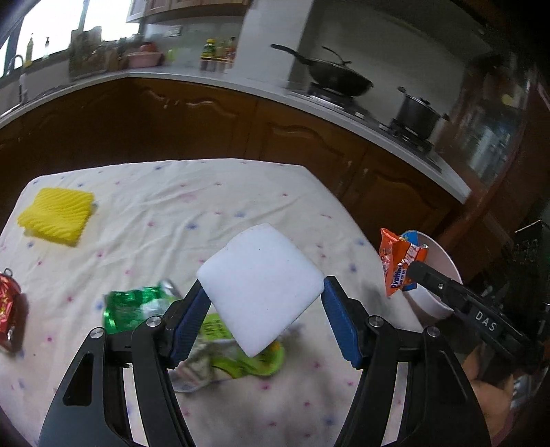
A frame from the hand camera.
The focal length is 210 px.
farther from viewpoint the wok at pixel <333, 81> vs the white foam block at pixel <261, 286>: wok
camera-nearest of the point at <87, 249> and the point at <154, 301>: point at <154, 301>
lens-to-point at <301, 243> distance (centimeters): 30.4
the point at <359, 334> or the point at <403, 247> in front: point at <359, 334>
